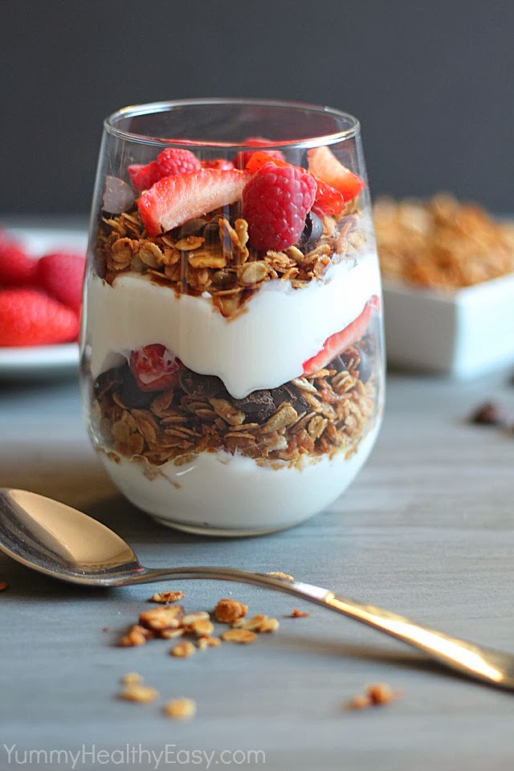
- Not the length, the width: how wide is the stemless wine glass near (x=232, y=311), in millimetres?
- Approximately 84 mm
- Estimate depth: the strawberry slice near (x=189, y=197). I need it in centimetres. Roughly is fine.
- Approximately 39 cm
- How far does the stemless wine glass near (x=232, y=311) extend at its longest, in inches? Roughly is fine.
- Approximately 5 in
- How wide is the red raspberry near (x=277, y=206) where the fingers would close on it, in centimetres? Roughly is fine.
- Approximately 2 cm
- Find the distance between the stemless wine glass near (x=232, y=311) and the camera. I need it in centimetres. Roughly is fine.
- Approximately 40 cm
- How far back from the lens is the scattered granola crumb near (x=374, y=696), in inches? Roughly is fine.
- Approximately 14 in
